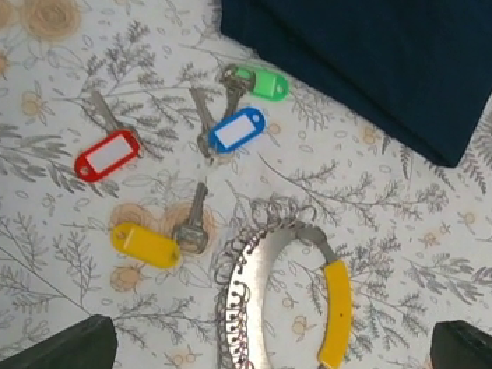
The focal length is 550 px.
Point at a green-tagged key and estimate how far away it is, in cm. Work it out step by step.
Position in the image: (270, 85)
Endpoints: (235, 75), (288, 90)
Span in the image = sqrt((288 - 235)^2 + (90 - 75)^2) = 55 px
Physical span: about 4.2 cm
Depth = focal length * physical span / span in the image = 550 * 4.2 / 55 = 42.0 cm
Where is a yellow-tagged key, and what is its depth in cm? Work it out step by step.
Position in the image: (136, 241)
Endpoints: (112, 231), (179, 259)
Span in the image = sqrt((179 - 112)^2 + (259 - 231)^2) = 73 px
Physical span: about 5.0 cm
Depth = focal length * physical span / span in the image = 550 * 5.0 / 73 = 37.7 cm
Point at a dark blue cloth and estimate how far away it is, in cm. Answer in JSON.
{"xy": [369, 9], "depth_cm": 42.0}
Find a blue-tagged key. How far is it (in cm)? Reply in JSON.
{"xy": [245, 125], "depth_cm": 40.8}
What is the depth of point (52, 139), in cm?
37.5
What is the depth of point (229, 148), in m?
0.400
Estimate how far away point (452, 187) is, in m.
0.450
